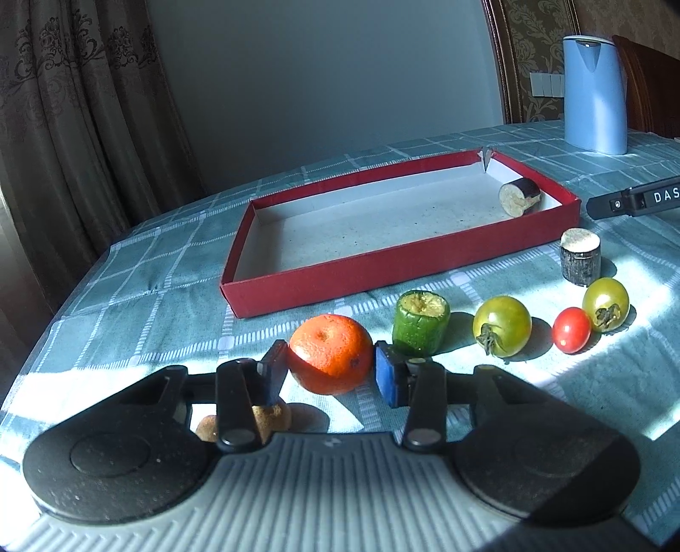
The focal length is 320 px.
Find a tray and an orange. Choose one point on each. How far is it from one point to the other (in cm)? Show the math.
Tray: pixel (381, 271), depth ≈ 22.4 cm
Orange: pixel (329, 353), depth ≈ 14.1 cm
Offset in the image plane ≈ 5.1 cm
Depth offset = 22.4 - 14.1 = 8.3 cm
Total distance = √(offset in the image plane² + depth offset²) = √(5.1² + 8.3²) = 9.7 cm
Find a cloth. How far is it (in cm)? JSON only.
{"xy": [128, 298], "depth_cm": 31.4}
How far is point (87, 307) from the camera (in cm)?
32.2
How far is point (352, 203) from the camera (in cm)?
37.6
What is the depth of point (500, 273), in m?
0.214
